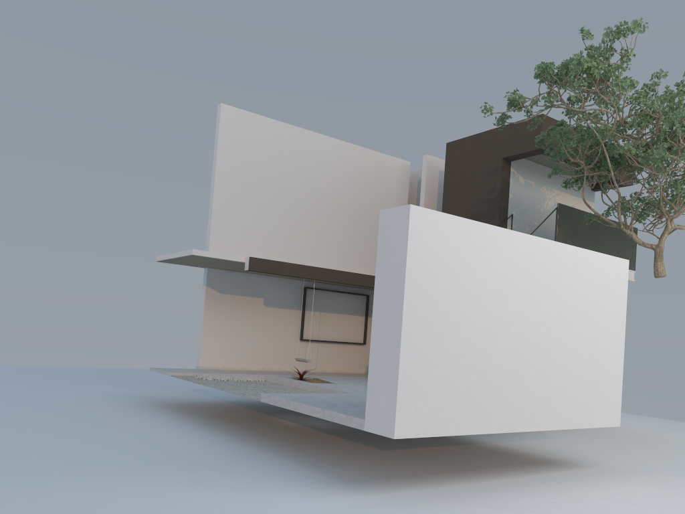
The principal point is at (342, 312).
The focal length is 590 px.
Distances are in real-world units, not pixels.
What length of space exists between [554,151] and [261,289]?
6788 millimetres

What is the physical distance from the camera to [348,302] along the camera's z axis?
49.0 feet

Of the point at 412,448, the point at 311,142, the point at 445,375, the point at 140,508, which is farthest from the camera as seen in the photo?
the point at 311,142

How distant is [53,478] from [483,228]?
5193mm

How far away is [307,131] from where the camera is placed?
14182 mm

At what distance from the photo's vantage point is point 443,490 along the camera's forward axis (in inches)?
257

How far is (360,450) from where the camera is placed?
8.49 m

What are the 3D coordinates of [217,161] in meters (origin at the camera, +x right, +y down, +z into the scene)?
(-2.73, -3.29, 12.84)

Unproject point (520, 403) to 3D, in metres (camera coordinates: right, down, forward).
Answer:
(2.11, 1.08, 7.01)

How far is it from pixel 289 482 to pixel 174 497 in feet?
4.38

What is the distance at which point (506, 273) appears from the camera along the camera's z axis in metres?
6.85

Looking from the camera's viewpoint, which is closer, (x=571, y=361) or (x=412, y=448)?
(x=571, y=361)

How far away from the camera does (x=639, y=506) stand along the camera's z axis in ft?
21.2

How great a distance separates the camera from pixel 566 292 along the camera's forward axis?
7.54m

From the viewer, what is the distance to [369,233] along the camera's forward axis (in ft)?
50.3

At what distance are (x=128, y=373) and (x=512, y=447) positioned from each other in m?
12.5

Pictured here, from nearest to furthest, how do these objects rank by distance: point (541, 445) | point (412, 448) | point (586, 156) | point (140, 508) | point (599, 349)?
point (140, 508) < point (599, 349) < point (412, 448) < point (541, 445) < point (586, 156)

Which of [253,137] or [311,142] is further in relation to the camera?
[311,142]

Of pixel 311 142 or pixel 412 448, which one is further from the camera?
pixel 311 142

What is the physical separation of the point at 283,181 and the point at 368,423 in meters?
8.87

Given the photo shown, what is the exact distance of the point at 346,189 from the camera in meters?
14.9

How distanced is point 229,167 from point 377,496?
905cm

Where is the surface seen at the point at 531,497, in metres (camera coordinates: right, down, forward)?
(2.09, 2.04, 6.52)
